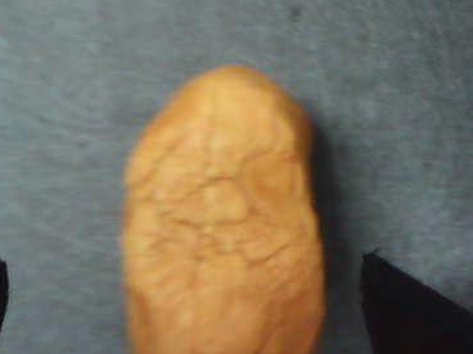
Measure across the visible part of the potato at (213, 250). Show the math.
Physical span ≈ 5.0 cm
Edge pixels: (120, 257), (322, 242)
Apparent span = √((322 − 120)² + (257 − 242)²) = 203 px
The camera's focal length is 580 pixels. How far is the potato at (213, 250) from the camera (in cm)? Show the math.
Depth = focal length × physical span ÷ apparent span = 580 × 5.0 ÷ 203 = 14.3 cm
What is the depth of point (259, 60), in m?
0.191
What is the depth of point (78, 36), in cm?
19.7
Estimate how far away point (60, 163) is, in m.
0.190
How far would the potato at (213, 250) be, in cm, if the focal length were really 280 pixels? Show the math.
Depth = focal length × physical span ÷ apparent span = 280 × 5.0 ÷ 203 = 6.9 cm
